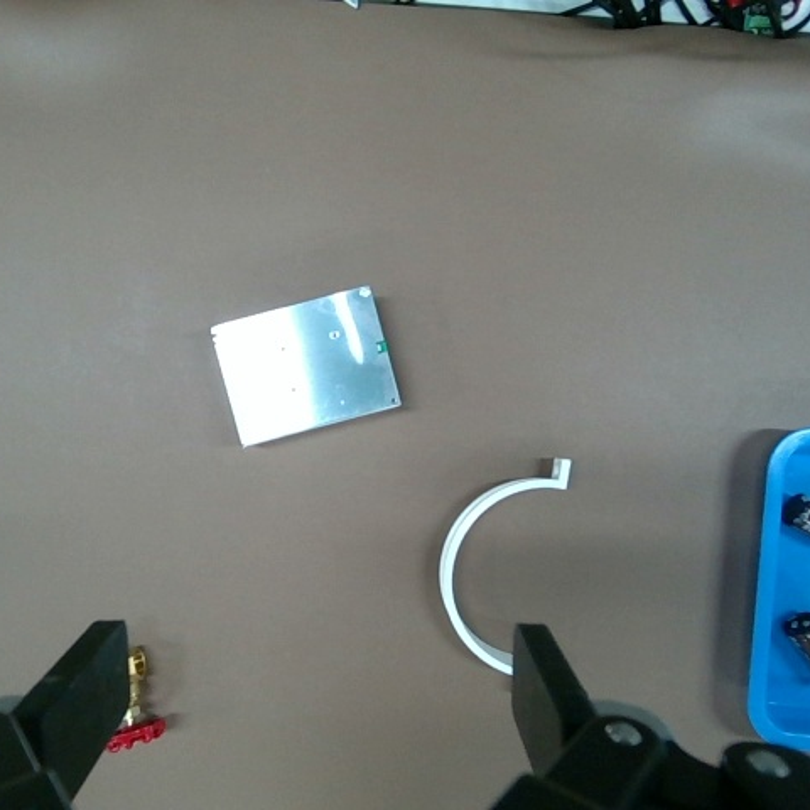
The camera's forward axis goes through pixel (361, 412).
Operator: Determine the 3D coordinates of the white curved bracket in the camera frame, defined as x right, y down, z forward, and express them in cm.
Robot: (10.8, 20.1, 53.3)
